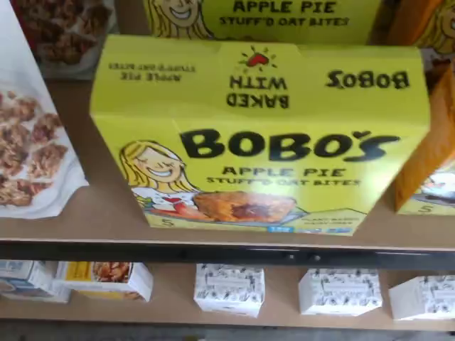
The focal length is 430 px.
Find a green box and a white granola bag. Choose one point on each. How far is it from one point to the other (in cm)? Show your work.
Green box: pixel (264, 134), depth ≈ 20.1 cm
White granola bag: pixel (33, 150), depth ≈ 28.0 cm
Gap across the image ≈ 14.4 cm
Depth gap = 28.0 − 20.1 = 7.9 cm
Distance = √(gap across the image² + depth gap²) = √(14.4² + 7.9²) = 16.4 cm
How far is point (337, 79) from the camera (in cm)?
19.9
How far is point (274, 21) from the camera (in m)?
0.29
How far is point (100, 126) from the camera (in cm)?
20.5
